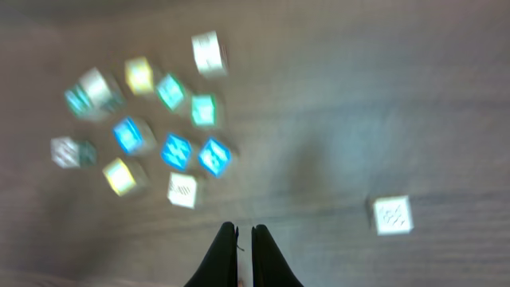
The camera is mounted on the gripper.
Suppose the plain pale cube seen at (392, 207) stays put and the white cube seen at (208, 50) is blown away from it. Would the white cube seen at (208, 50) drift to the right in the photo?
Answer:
No.
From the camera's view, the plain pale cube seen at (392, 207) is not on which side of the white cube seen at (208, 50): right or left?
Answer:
Left.
